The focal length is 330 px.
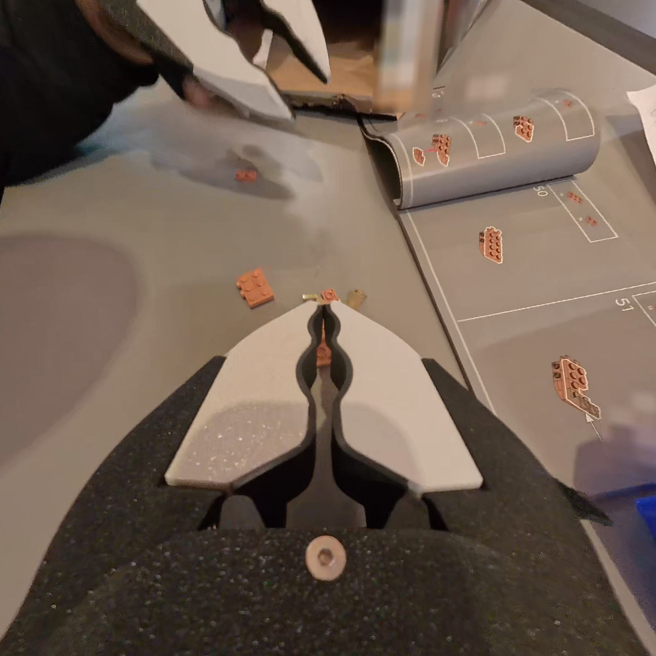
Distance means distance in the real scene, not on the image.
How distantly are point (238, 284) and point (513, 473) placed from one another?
177 mm

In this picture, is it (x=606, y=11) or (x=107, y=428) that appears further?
(x=606, y=11)

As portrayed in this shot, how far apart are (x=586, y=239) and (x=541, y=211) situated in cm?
3.2

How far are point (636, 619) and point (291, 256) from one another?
0.230 meters

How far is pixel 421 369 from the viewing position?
0.093 meters

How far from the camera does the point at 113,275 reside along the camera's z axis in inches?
8.87

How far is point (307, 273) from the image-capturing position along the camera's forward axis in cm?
21.4

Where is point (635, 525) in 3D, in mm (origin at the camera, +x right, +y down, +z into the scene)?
(125, 80, 137)

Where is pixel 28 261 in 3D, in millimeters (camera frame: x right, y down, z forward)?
(-217, -48, 238)

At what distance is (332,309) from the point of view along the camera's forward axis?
119mm

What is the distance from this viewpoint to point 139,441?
0.070 meters

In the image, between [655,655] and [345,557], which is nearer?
[345,557]

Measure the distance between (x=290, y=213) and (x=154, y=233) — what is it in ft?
0.332

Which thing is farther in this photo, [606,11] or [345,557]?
[606,11]

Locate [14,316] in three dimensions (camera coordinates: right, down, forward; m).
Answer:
(-0.205, -0.008, 0.214)

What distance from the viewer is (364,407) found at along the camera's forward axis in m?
0.080

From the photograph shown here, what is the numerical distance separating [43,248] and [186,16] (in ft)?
0.612

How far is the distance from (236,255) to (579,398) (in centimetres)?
21.2

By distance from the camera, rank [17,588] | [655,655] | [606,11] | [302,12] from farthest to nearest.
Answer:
[606,11]
[302,12]
[17,588]
[655,655]

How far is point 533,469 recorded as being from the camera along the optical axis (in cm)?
6.7

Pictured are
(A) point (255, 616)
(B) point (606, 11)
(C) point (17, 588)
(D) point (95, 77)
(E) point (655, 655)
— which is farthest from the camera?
(B) point (606, 11)

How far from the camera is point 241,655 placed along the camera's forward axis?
0.040 m

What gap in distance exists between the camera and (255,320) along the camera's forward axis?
199mm
